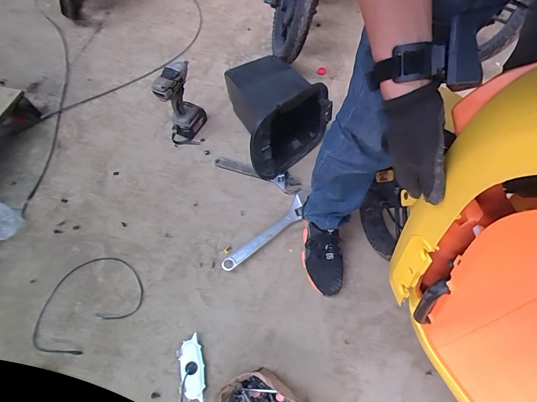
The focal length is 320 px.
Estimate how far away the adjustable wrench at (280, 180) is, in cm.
98.9
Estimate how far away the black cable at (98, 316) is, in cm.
81.1
